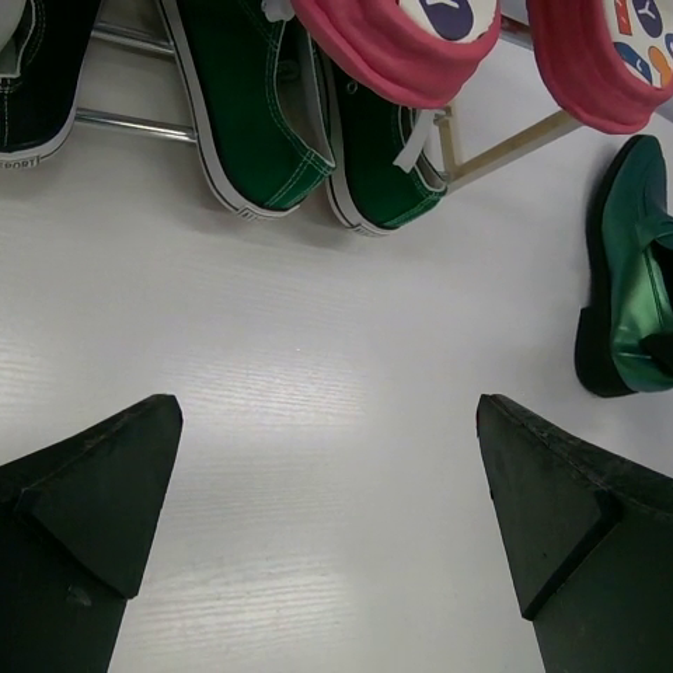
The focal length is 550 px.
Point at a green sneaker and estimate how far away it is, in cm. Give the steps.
Position in the image: (265, 164)
Endpoints: (192, 116), (318, 81)
Size in the image = √((318 − 192)² + (116 − 81)²) = 131 px
True size ≈ 7.8 cm
Distance = focal length × true size / size in the image = 550 × 7.8 / 131 = 32.7 cm
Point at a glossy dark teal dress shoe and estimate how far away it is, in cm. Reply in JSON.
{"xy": [645, 255], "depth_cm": 53.8}
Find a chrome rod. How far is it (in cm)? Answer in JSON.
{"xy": [138, 129], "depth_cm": 33.1}
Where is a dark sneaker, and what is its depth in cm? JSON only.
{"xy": [0, 63], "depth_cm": 23.0}
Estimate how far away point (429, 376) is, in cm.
45.4
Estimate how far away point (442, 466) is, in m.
0.450
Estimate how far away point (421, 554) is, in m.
0.428
